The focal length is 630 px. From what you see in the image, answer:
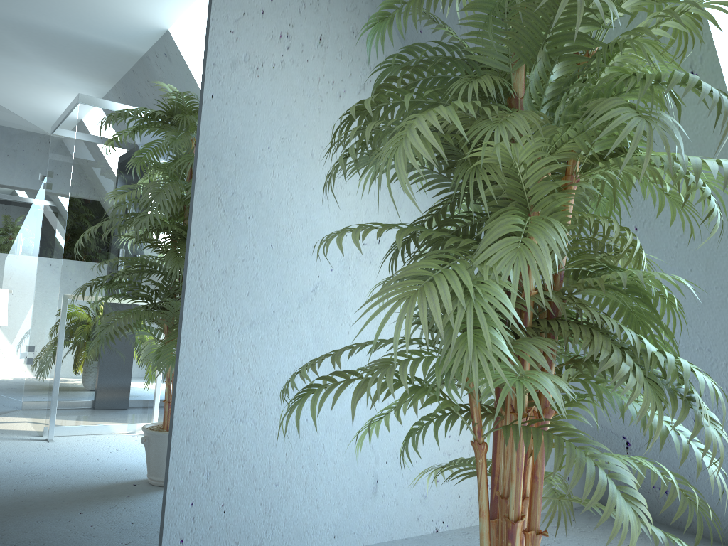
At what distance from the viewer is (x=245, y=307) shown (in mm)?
2116

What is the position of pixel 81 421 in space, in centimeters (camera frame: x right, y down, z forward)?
(-82, 43, 183)

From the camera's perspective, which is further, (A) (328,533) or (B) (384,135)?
(A) (328,533)

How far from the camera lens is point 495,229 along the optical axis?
3.58ft

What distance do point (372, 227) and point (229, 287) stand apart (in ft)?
3.37

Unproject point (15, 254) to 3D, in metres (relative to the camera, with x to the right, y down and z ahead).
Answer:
(-0.96, -0.05, 1.74)

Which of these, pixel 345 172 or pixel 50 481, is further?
pixel 50 481

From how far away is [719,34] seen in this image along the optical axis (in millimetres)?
1720

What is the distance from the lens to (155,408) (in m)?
1.96

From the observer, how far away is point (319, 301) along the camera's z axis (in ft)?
7.48

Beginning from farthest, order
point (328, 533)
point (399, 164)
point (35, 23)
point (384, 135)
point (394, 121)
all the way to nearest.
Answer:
point (328, 533) > point (35, 23) > point (384, 135) > point (394, 121) > point (399, 164)

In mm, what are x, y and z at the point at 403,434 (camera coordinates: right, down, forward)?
(156, 640, 2494)

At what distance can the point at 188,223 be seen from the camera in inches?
79.7

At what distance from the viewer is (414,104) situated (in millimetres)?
1333

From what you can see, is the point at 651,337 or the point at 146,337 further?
the point at 146,337

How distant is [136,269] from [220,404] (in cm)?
51

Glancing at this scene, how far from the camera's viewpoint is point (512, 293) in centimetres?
104

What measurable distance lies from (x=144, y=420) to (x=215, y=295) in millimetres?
440

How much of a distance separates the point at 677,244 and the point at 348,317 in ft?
3.82

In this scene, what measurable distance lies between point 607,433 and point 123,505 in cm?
208

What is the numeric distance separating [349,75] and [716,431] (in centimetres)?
175

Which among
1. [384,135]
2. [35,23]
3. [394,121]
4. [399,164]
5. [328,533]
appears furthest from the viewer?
[328,533]

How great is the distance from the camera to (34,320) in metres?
1.77
